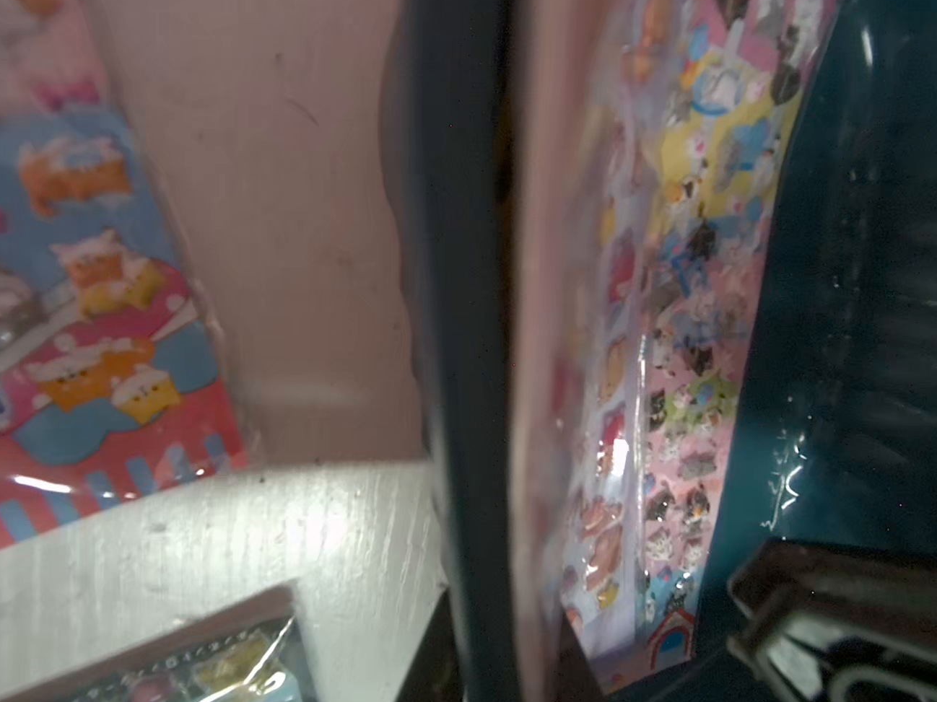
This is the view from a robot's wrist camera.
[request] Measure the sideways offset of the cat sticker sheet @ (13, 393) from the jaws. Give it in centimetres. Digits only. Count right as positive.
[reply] -8
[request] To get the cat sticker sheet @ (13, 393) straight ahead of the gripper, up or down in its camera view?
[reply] up
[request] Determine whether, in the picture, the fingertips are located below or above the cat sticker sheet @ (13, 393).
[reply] below
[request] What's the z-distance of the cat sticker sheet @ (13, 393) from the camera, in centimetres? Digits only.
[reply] 8
